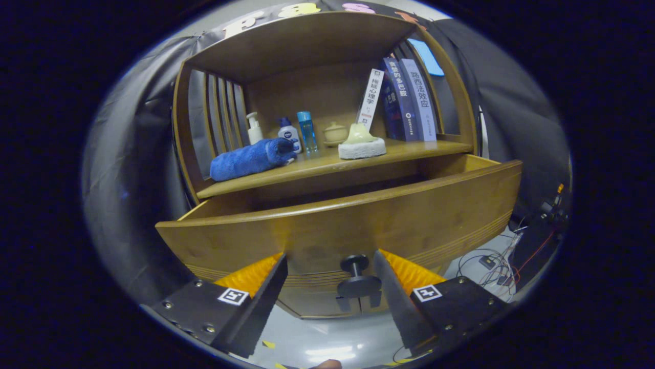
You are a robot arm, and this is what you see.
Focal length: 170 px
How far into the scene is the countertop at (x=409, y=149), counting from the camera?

0.251 m

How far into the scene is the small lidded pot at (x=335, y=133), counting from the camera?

0.437 m

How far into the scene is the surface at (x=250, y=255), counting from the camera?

0.143 m

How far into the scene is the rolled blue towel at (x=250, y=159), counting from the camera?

0.273 m

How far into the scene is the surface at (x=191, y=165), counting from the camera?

0.236 m

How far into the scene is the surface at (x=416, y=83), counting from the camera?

0.260 m

